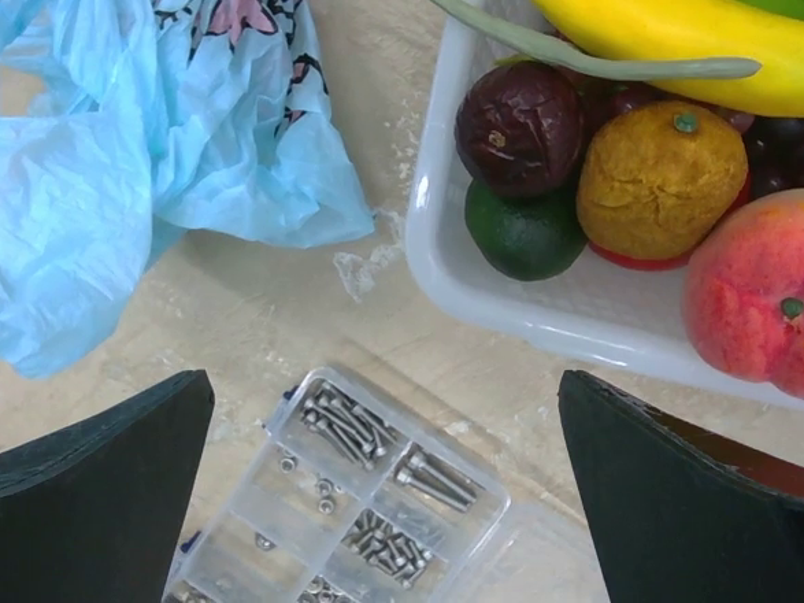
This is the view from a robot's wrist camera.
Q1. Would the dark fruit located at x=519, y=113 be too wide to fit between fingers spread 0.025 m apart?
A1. Yes.

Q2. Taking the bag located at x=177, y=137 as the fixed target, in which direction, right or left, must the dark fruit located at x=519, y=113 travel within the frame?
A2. left

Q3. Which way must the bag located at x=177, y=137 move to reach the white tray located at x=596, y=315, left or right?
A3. right

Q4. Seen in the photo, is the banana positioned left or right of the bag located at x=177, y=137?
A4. right

